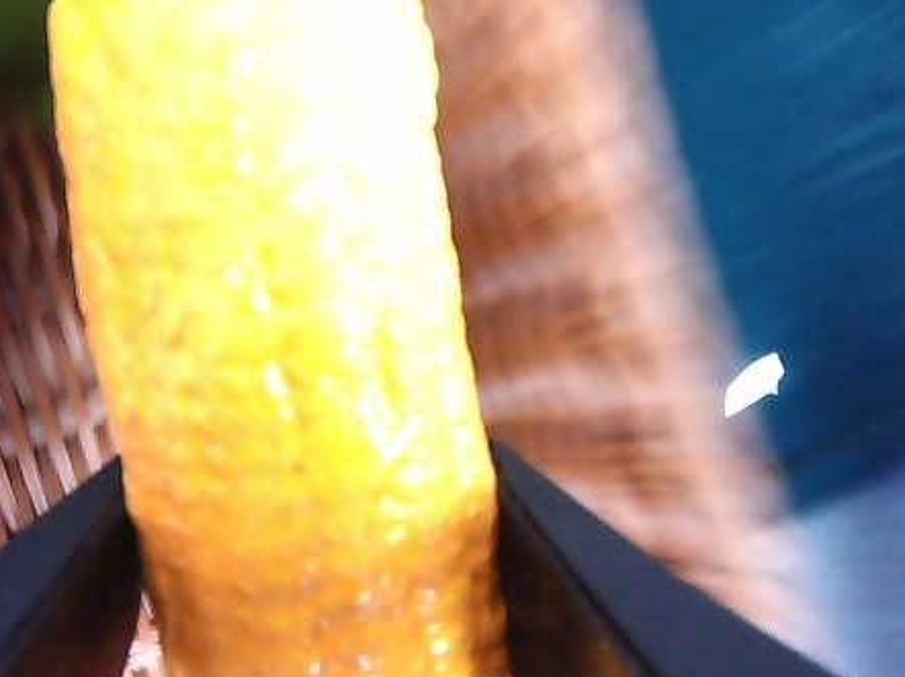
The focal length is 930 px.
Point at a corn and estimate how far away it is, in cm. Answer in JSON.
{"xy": [242, 50], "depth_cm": 8.8}
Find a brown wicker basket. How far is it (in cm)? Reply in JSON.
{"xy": [596, 328], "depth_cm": 15.0}
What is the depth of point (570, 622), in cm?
8.7
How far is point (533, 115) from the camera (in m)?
0.149
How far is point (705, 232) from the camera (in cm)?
22.0
